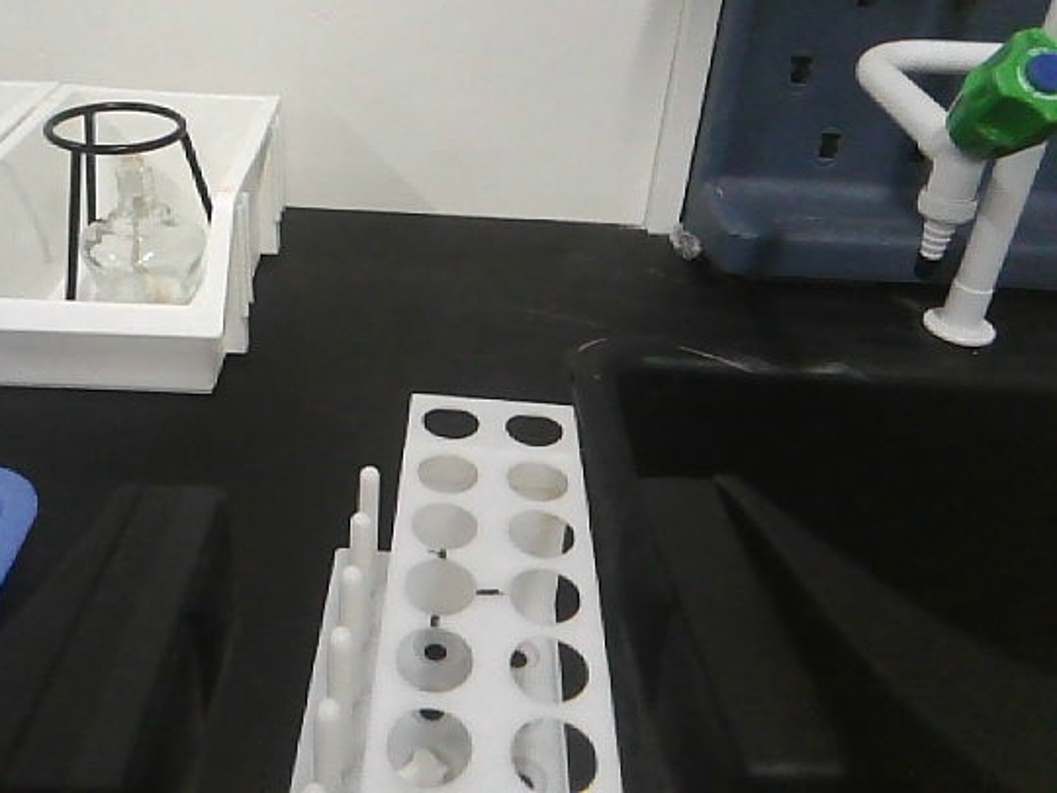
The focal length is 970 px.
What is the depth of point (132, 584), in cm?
9.4
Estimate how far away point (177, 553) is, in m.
0.10
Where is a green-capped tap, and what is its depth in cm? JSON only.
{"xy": [1003, 116], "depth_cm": 39.6}
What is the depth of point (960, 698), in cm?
7.1
